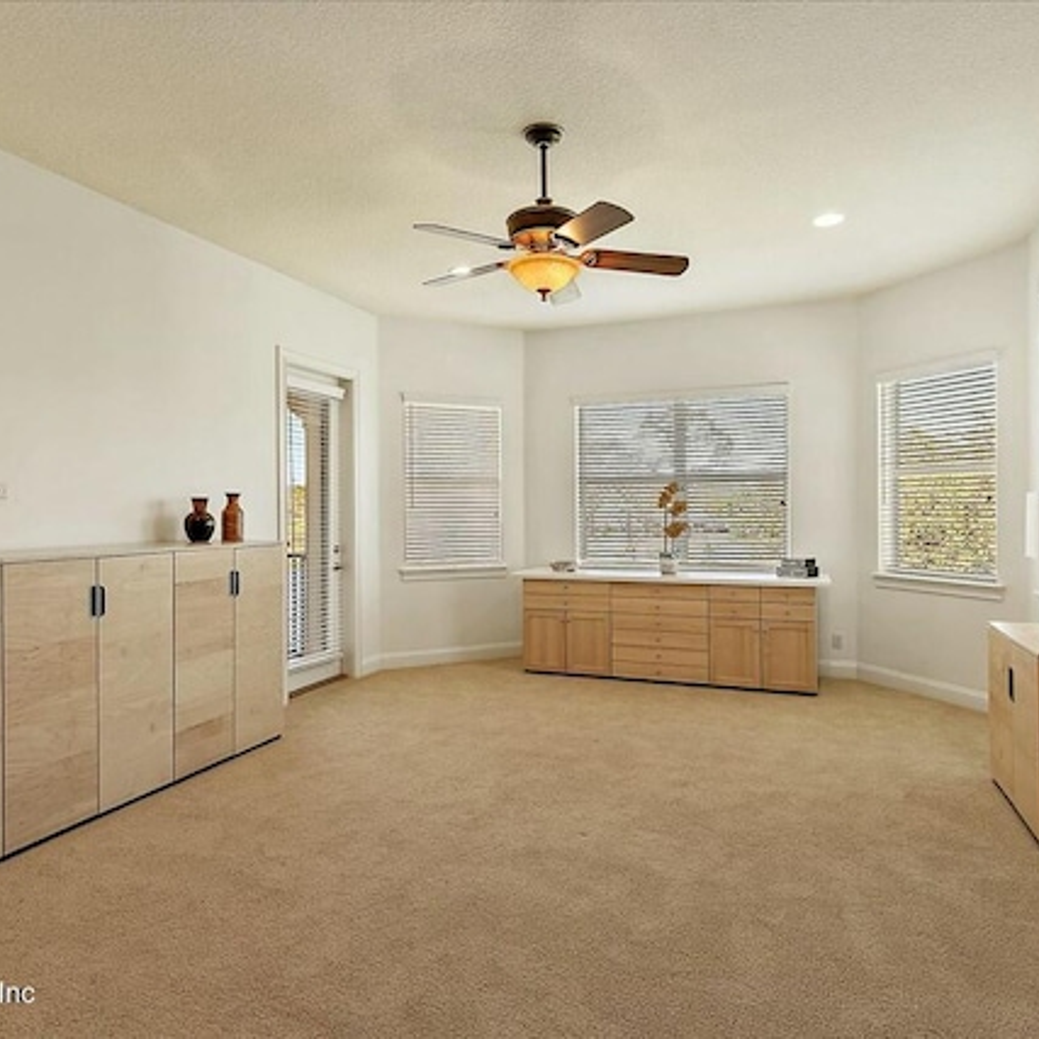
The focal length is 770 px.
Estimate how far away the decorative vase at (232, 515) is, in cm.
448.0
